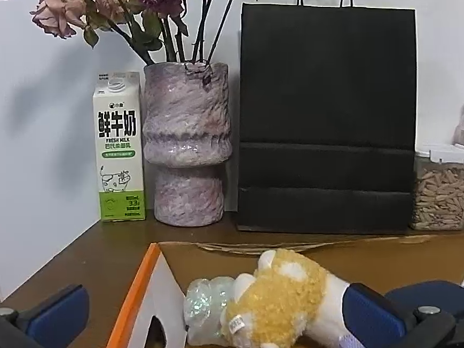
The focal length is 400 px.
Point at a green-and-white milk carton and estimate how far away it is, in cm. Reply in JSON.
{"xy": [120, 145], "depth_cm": 60.3}
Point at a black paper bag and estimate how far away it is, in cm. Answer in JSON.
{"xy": [325, 120], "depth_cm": 54.0}
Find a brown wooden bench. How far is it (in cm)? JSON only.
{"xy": [90, 259], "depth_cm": 48.8}
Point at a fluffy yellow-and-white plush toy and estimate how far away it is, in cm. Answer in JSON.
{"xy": [283, 306], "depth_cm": 25.3}
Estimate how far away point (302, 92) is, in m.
0.54
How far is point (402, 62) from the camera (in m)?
0.49
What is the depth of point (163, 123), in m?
0.56
